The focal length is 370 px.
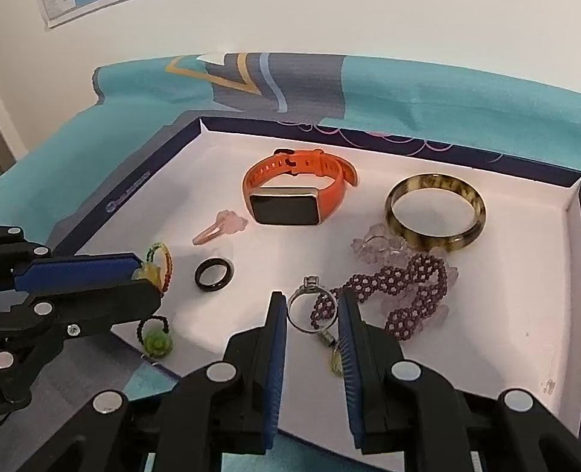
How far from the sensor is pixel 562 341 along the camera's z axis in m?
0.138

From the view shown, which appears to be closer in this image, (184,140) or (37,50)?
(184,140)

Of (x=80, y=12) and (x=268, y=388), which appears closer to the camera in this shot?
(x=268, y=388)

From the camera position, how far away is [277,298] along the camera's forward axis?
117 mm

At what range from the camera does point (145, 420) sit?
0.071 meters

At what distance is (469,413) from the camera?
0.226 ft

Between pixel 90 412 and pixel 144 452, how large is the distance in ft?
0.051

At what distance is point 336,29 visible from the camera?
298 millimetres

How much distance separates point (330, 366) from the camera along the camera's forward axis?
16.1cm

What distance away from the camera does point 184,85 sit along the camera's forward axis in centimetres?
41.7

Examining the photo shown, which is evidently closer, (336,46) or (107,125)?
(336,46)

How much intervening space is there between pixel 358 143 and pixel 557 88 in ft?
0.572

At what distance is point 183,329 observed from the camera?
0.620ft

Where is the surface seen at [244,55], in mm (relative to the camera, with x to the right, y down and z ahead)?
(-51, -191, 357)

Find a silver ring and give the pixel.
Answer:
(311, 307)

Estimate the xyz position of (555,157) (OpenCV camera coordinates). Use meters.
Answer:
(0.215, -0.061, 0.239)

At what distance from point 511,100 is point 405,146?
0.111 m

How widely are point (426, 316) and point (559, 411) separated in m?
0.080
